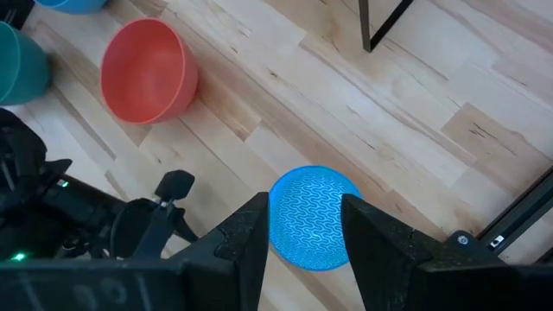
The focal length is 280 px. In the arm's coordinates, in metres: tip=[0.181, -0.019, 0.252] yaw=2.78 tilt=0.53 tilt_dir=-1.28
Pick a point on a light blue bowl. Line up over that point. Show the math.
Light blue bowl: at (312, 215)
Spot straight below the gripper: (361, 181)
Gap right in the image ≈ -0.053 m
Gap up in the image ≈ -0.039 m
Image right, in the arm's axes = (cos(yaw), sin(yaw)) = (cos(2.78), sin(2.78)) = (-0.935, 0.354)
Image up, in the arm's axes = (-sin(yaw), cos(yaw)) = (-0.354, -0.935)
Move = gap right × image right + gap up × image up = -0.053 × (-0.935, 0.354) + (-0.039) × (-0.354, -0.935) = (0.063, 0.018) m
Target = tip + move = (0.181, -0.019) + (0.063, 0.018) = (0.244, -0.001) m
Distance to move = √(0.063² + 0.018²) = 0.066 m
Already lined up (within 0.02 m)? 0.066 ≥ 0.02, so no
